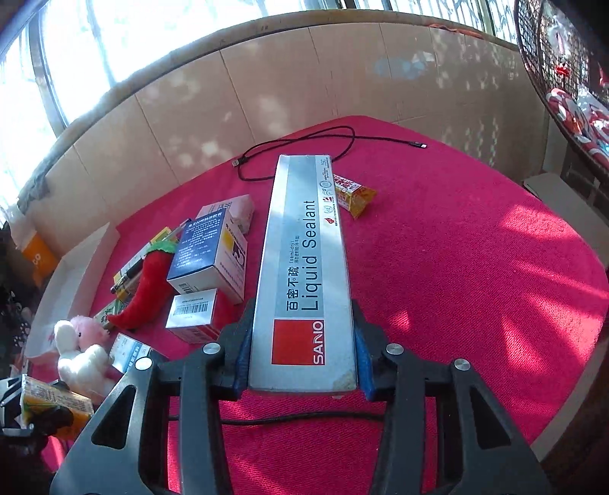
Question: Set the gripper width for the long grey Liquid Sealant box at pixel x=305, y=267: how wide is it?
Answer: 41 millimetres

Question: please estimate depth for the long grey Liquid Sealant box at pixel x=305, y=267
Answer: 110 millimetres

